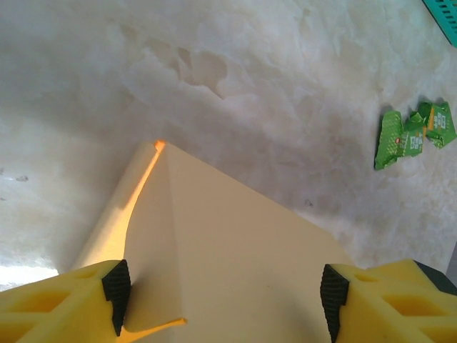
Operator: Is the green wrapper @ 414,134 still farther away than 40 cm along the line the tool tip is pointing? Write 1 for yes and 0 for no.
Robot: 0
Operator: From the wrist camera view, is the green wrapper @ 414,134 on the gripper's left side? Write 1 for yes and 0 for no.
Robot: 0
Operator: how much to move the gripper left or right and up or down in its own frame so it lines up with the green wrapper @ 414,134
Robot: right 21.9 cm and down 2.9 cm
